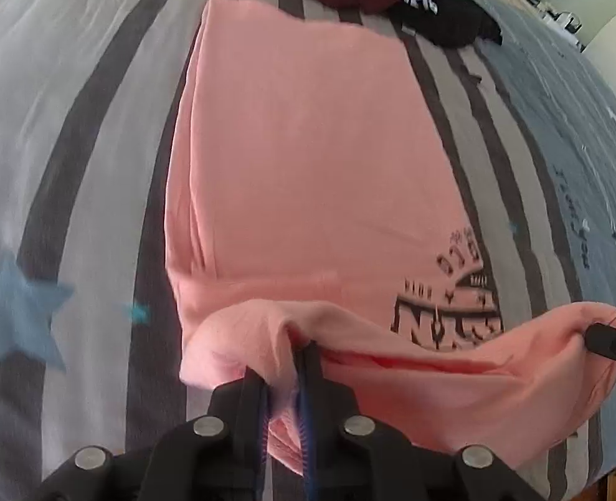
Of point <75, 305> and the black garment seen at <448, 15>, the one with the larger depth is the black garment seen at <448, 15>.
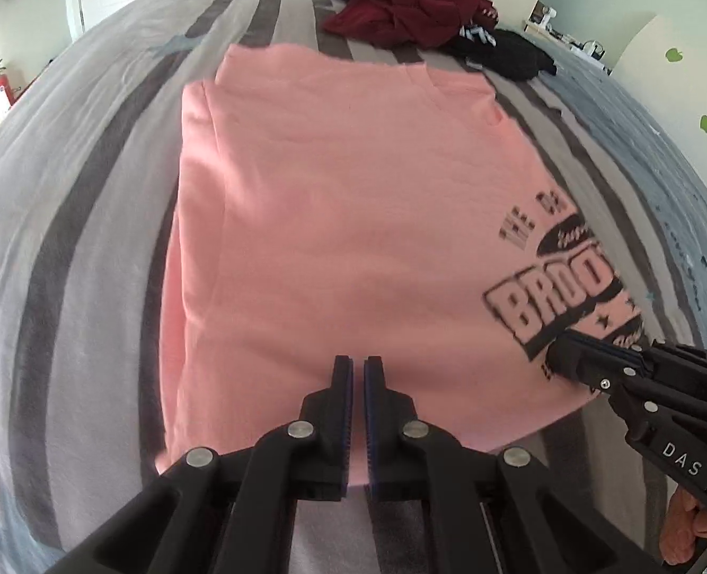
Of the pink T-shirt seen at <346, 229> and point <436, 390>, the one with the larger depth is the pink T-shirt seen at <346, 229>.
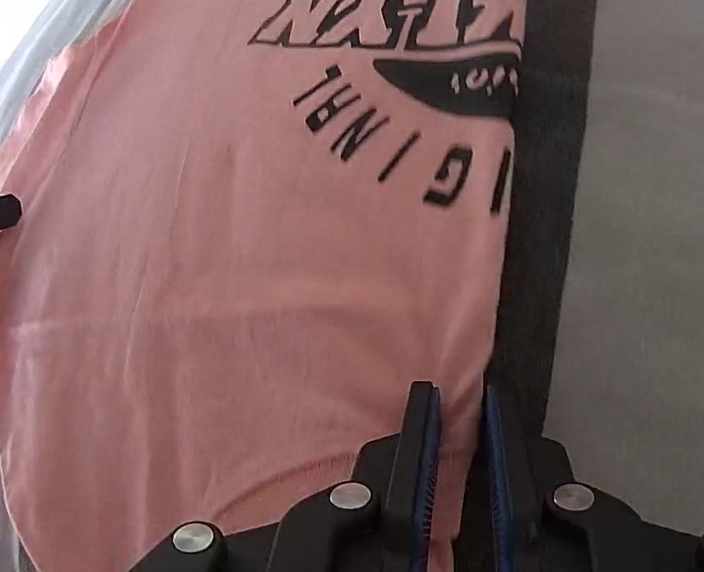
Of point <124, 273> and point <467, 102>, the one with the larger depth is point <124, 273>.
